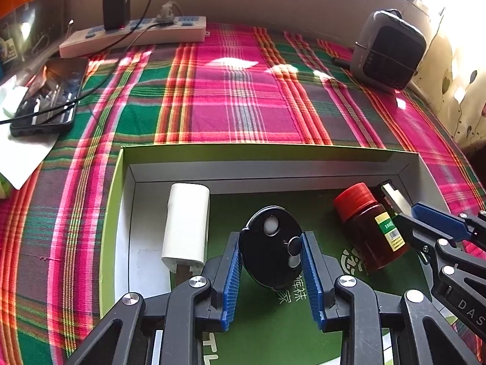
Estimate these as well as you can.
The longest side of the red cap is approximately 0.027 m.
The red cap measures 0.017 m across.
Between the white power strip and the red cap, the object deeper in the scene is the white power strip.
